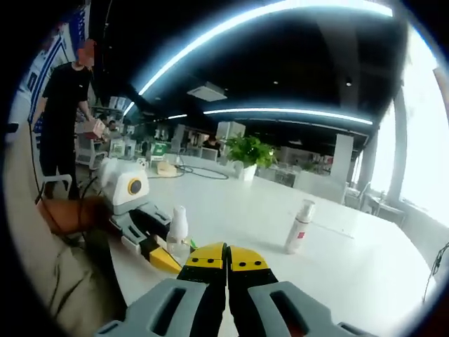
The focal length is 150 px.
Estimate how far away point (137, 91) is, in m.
3.865
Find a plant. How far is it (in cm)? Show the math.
Position in the image: (247, 150)
Edge pixels: (229, 151), (272, 150)
Apparent size = √((272 - 229)² + (151 - 150)²) = 43 px
Physical size ≈ 29.8 cm
Depth = focal length × physical size / apparent size = 150 × 29.8 / 43 = 104.0 cm
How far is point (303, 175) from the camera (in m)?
1.179
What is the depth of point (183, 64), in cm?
256.5
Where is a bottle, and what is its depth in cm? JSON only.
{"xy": [297, 234], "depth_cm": 26.9}
